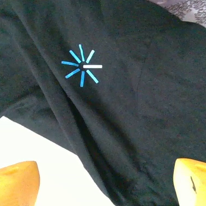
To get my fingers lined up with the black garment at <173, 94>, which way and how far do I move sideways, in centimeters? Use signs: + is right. 7.1
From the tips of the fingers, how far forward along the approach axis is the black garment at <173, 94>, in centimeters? 12.4
